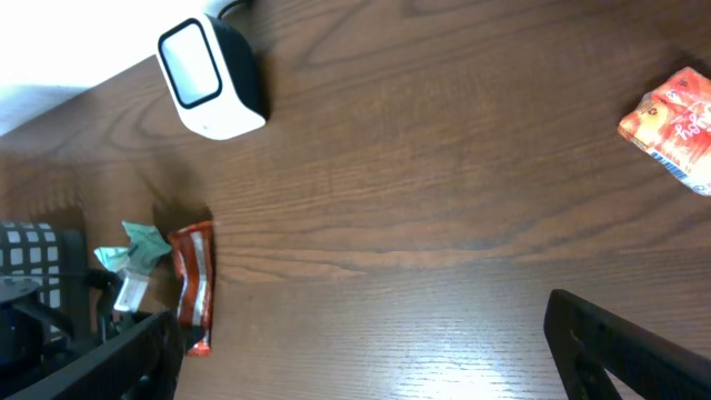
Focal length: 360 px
Should the TCP slide left or right to align with the carton @ (x=672, y=122)? -> right
Distance the end effector must still advance to draw even with the carton @ (x=672, y=122)? Roughly is fine. -> about 169 mm
